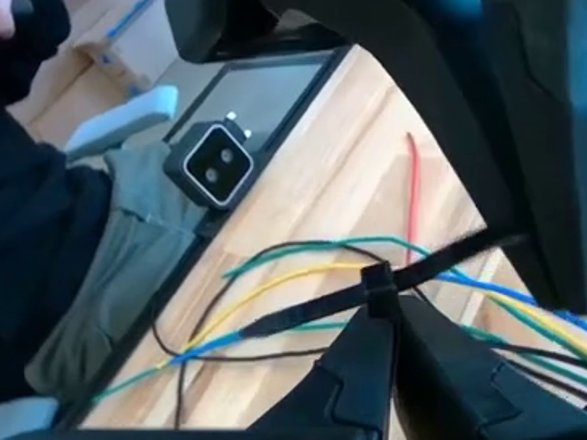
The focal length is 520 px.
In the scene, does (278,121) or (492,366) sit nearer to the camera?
(492,366)

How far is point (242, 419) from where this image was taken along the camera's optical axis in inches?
10.54

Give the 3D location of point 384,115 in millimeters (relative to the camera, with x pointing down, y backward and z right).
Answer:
(-75, -366, 66)

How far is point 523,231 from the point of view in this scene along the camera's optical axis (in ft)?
0.243

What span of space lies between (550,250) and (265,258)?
274 millimetres

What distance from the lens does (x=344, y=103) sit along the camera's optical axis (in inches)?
15.84

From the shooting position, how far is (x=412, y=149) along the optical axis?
0.329 m

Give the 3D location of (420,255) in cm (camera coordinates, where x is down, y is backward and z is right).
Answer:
(1.9, -27.2, 6.8)

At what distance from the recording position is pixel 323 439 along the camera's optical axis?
3.5 cm

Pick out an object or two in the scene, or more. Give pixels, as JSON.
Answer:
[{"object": "black zip tie", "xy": [376, 284]}, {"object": "cables", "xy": [312, 271]}]

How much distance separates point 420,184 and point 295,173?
0.347ft

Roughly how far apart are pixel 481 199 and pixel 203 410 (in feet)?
0.808

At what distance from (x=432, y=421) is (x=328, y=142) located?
0.324 metres

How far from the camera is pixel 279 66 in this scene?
51.2 cm

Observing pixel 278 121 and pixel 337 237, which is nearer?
pixel 337 237

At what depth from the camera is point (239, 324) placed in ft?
1.033

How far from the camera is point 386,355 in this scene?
0.075 meters

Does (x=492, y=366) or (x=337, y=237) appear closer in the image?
(x=492, y=366)
